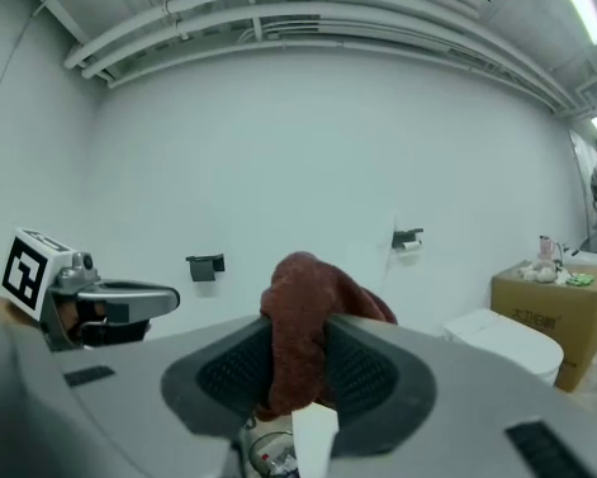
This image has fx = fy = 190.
Query: How far does the camera sit from point (377, 81) in cm? No need to be exact. Format: JSON
Result: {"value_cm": 105}
Query: Identify the one closer to the camera: point (450, 178) or point (320, 335). Format: JSON
Result: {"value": "point (320, 335)"}
Query: Tell me the distance between the cloth at (311, 302) and point (377, 81). Use cm. No need to be exact. Format: JSON
Result: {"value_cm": 159}
